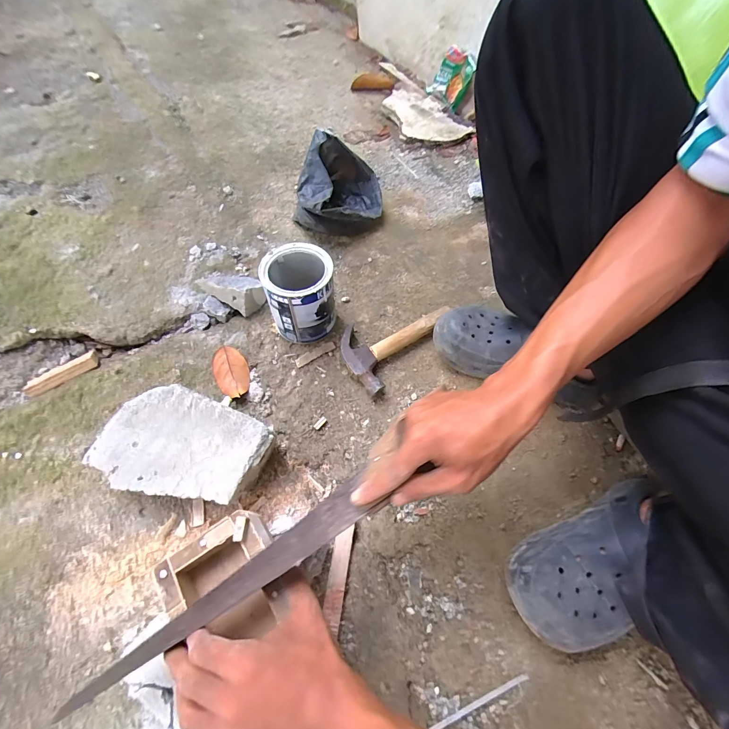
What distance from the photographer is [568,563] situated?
0.387 metres

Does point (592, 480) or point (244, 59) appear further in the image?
point (244, 59)

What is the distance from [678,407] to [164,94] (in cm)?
130.0

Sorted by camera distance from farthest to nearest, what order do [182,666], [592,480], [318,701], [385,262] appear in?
[385,262] > [592,480] > [182,666] > [318,701]

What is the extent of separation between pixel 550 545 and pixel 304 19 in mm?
1906

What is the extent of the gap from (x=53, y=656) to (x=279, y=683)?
339mm

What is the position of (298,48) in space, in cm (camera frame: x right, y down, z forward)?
(-23.5, -113.2, 117.2)

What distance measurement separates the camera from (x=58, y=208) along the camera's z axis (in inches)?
27.70

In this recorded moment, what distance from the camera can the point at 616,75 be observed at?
271 millimetres

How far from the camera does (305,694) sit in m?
0.248

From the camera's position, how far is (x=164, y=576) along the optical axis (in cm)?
32.0

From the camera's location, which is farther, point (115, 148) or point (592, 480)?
point (115, 148)

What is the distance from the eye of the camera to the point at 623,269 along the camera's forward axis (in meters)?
0.269

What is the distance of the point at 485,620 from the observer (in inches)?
16.72

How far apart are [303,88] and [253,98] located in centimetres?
16.0

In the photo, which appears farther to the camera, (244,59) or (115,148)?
(244,59)

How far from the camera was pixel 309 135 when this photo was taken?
0.912 metres

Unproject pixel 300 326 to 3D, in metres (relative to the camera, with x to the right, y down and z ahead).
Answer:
(-0.103, -0.062, 0.537)

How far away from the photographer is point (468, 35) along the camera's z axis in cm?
97.9

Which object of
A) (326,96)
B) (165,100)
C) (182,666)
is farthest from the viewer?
(326,96)

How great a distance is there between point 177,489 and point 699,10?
102.2 centimetres

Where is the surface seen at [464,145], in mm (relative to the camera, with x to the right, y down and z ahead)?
(272, -594, 896)

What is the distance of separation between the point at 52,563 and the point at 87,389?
24.1 cm
